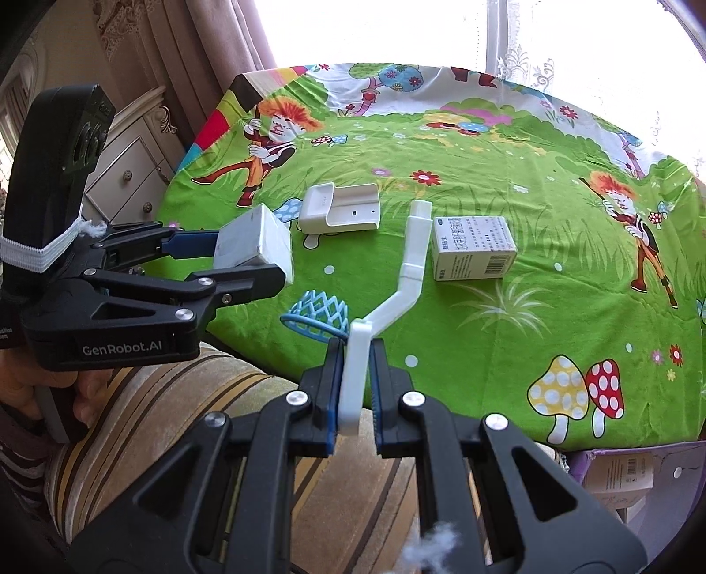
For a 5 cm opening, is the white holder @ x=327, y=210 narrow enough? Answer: No.
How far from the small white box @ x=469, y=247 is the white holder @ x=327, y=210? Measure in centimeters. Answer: 14.3 cm.
